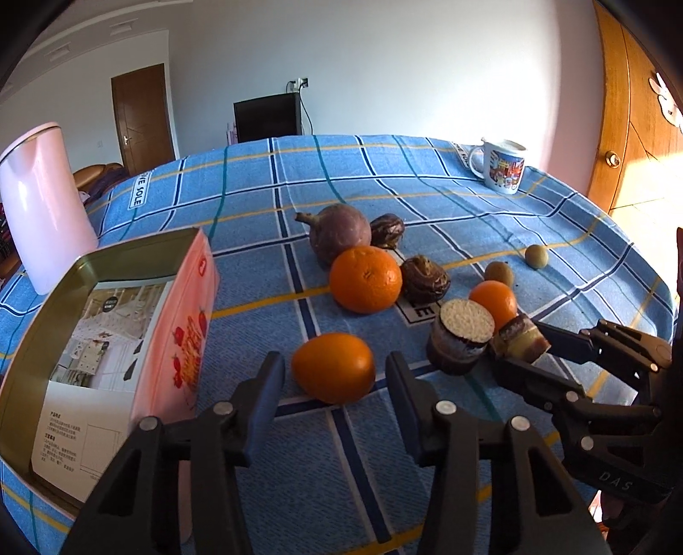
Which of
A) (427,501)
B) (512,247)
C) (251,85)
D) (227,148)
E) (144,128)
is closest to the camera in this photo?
(427,501)

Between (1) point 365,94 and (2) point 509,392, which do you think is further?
(1) point 365,94

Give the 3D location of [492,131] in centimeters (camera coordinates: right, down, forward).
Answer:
(71.1, -72.0, 84.3)

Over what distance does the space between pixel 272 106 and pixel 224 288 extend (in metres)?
1.725

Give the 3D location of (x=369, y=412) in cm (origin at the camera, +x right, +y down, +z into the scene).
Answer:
(1.7, 5.8, 11.6)

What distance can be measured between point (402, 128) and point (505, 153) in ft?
3.295

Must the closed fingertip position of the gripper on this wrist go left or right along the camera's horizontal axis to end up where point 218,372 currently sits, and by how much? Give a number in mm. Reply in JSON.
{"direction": "left", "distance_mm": 66}

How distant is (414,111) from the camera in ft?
3.396

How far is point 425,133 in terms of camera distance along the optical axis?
107.3 centimetres

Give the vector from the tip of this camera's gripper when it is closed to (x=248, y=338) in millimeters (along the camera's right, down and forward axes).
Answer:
(-52, -7, 21)

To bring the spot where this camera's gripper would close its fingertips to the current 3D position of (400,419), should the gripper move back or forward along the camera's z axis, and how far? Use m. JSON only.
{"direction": "back", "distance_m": 0.043}

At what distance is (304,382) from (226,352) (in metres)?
0.060

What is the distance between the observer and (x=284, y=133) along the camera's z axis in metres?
1.446

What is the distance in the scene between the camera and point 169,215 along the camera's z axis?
0.995ft

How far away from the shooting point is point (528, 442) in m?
0.052

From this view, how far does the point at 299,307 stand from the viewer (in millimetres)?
171

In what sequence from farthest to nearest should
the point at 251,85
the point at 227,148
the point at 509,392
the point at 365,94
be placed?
the point at 251,85
the point at 365,94
the point at 227,148
the point at 509,392

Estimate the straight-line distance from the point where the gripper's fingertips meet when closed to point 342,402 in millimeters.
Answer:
24

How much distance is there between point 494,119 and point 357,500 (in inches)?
51.77

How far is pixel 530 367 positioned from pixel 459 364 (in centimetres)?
4.0

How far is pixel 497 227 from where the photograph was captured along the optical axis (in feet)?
0.867

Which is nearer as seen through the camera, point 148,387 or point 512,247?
point 148,387

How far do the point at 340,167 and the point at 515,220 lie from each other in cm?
27.7

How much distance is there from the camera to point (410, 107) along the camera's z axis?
3.397ft

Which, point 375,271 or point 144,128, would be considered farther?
point 144,128

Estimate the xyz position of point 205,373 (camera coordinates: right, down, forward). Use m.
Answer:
(-0.074, 0.047, 0.133)

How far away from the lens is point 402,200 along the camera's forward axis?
31.8 centimetres
